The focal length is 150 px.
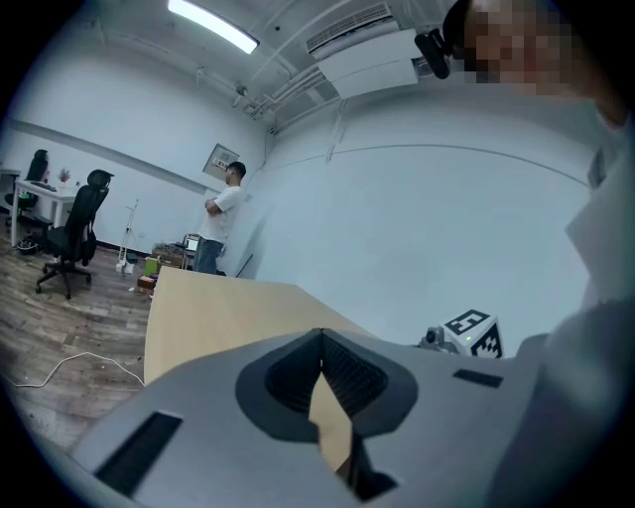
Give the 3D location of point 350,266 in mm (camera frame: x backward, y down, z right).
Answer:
(-1082, 90, 239)

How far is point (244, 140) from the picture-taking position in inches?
86.41

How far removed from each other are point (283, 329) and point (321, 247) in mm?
804

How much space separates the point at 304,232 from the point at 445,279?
1.20 metres

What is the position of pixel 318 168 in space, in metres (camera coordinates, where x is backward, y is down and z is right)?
(-1.515, -0.949, 0.008)

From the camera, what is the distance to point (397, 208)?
0.94 m

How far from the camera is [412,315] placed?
768 millimetres

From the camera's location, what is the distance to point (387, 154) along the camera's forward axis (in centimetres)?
105.2

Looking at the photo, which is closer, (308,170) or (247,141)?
(308,170)

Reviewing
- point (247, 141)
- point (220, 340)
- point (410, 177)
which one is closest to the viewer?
point (220, 340)

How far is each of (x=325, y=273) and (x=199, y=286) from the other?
0.87 metres

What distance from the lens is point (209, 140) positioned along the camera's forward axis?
1.80 metres

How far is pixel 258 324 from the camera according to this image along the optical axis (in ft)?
1.83

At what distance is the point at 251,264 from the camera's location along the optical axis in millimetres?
1957

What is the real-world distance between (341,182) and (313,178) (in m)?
0.41

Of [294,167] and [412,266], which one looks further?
[294,167]

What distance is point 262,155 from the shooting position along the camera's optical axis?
252.6 centimetres

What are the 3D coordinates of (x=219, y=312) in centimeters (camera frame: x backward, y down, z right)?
(-52.3, 23.5, -40.0)

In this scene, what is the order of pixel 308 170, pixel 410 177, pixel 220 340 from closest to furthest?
pixel 220 340 → pixel 410 177 → pixel 308 170

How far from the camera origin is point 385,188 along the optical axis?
1022 mm

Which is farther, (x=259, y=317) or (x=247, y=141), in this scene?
(x=247, y=141)

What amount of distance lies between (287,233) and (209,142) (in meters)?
2.21

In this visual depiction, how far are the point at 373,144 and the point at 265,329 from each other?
1.62 m
